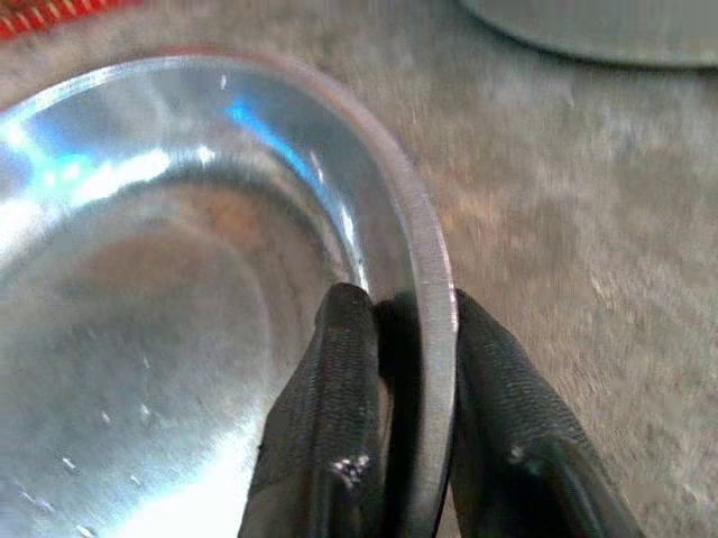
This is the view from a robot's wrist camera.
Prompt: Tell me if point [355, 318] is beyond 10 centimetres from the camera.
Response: nope

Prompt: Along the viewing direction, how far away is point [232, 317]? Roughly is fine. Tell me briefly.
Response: Approximately 12 centimetres.

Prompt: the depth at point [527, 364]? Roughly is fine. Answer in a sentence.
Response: Point [527, 364] sits about 7 centimetres away.

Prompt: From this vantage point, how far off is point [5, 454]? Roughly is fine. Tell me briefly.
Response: Maybe 12 centimetres.

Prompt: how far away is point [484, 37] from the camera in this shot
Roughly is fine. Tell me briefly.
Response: About 17 centimetres.

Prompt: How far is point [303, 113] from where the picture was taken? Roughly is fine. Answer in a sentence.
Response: Point [303, 113] sits about 12 centimetres away.

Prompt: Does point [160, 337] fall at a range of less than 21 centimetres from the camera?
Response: yep

